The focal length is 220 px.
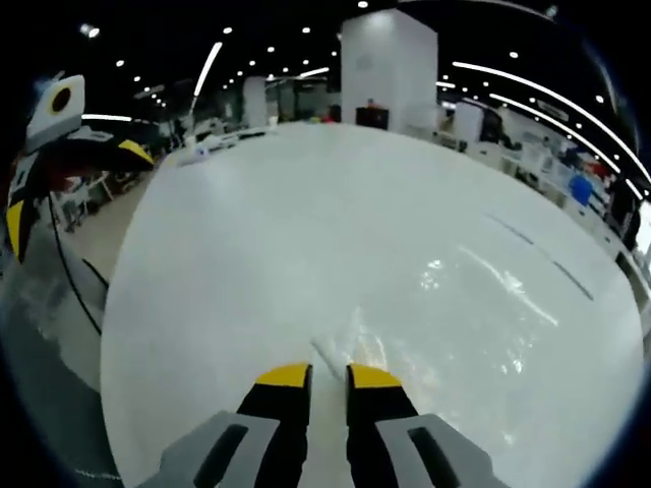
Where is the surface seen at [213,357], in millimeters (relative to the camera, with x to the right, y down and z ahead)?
(-83, 73, 129)

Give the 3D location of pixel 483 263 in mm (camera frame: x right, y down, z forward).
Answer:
(184, 7, 204)

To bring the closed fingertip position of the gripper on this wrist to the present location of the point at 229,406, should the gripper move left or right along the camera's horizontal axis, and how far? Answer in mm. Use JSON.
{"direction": "left", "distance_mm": 74}

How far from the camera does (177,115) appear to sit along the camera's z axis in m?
3.028

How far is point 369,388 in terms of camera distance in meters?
0.076

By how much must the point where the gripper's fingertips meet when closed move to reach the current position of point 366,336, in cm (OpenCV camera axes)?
(1.8, 0.1, 2.0)

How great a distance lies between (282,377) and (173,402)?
0.101m

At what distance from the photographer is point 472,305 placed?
0.162 metres

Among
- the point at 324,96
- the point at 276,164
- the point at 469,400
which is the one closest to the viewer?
the point at 469,400

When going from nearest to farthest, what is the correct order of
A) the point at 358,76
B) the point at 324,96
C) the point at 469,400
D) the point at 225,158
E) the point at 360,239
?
the point at 469,400, the point at 360,239, the point at 225,158, the point at 358,76, the point at 324,96

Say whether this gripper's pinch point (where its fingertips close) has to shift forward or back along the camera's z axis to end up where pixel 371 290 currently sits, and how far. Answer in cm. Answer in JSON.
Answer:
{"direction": "forward", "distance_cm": 5.3}

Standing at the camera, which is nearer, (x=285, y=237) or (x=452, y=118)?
(x=285, y=237)

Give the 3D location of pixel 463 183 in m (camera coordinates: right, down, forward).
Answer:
(0.322, -0.176, 0.412)

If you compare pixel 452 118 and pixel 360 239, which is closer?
pixel 360 239

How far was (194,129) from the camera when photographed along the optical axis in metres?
3.239

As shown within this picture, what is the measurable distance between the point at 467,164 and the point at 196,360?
86.1 cm

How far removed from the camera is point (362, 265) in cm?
20.4

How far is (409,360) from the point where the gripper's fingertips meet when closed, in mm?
49

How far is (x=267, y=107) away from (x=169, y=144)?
7.997 feet

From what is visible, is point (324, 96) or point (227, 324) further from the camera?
point (324, 96)

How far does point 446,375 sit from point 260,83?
18.527ft

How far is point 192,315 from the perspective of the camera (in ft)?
0.510

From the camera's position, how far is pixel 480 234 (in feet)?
0.820

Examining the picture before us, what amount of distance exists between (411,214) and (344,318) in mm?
195

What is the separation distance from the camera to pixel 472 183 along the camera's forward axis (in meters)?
0.424

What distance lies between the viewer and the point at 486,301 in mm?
164

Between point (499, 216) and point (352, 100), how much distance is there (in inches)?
108.94
